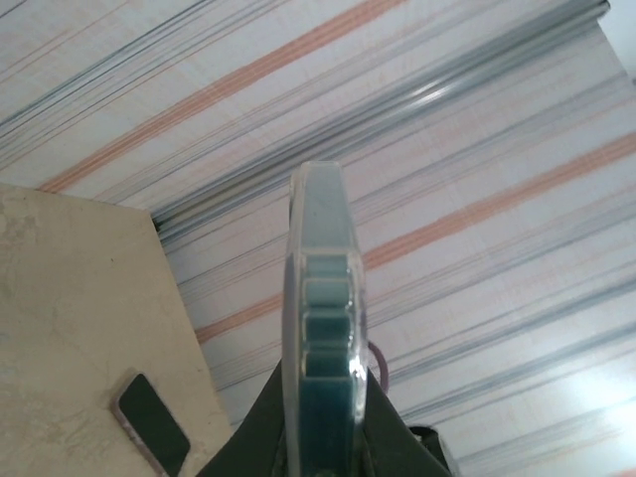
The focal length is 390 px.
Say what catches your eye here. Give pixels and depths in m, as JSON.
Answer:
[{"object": "phone case", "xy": [322, 249], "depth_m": 0.070}]

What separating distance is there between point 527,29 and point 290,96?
46.6 centimetres

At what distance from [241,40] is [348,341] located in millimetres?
447

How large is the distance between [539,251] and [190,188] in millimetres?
677

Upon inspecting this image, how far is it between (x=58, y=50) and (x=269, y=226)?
505mm

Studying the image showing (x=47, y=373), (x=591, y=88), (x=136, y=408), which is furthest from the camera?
(x=591, y=88)

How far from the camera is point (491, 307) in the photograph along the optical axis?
72.4cm

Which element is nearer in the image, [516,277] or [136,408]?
[136,408]

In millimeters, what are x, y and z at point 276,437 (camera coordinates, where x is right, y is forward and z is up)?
(-6, 65, -34)

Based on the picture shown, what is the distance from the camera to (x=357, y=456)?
0.227 feet

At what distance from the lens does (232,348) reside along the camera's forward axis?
809 mm

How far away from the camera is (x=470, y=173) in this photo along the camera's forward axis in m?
0.743

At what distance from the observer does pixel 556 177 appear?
28.12 inches

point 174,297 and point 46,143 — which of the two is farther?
point 174,297

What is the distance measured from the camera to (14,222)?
48.3 cm

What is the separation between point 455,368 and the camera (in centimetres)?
72.9

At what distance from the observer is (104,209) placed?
2.163 feet

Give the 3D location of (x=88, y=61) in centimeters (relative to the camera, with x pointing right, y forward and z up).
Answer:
(-21.8, 37.1, 16.9)
